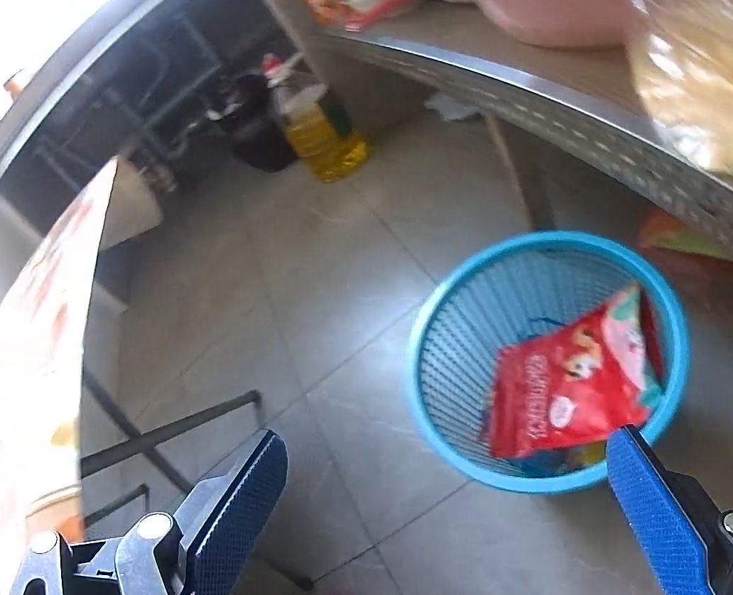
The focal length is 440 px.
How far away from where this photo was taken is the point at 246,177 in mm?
1396

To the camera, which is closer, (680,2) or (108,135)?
(680,2)

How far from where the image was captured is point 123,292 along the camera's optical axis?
1412 millimetres

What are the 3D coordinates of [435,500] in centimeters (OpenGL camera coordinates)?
(8.4, -26.7, -52.8)

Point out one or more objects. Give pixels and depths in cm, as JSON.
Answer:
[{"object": "oil bottle", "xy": [323, 129], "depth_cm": 101.7}, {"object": "perforated shelf", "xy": [706, 193], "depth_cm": 20.4}, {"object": "pink basin", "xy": [550, 5], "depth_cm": 28.0}]

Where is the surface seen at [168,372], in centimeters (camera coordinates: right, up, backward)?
(-50.1, -17.6, -100.6)

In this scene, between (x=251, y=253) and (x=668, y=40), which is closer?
(x=668, y=40)

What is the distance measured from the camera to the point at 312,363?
0.78m

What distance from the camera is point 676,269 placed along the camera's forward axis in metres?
0.46

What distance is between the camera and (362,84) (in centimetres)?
99.2

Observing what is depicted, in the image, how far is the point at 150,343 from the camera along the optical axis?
1132 millimetres

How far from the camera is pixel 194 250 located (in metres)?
1.29

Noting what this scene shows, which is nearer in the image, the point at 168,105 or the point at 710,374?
the point at 710,374

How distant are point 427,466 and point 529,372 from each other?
0.21 m

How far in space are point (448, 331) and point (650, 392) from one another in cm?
20.9

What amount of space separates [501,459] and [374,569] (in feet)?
0.89

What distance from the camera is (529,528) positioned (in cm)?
44.5

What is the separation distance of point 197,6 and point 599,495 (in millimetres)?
1577
